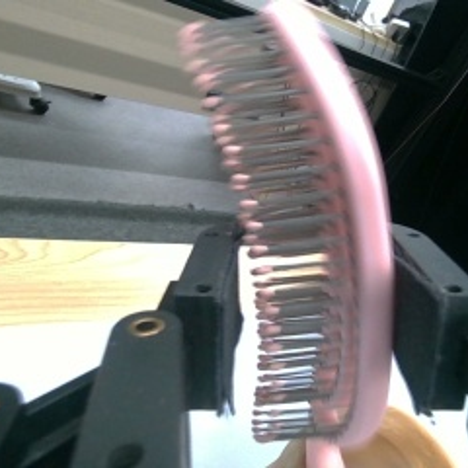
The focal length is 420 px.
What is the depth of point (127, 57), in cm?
117.8
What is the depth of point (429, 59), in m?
1.239
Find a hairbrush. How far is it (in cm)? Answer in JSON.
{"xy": [293, 129], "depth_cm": 9.1}
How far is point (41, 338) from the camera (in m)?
0.234
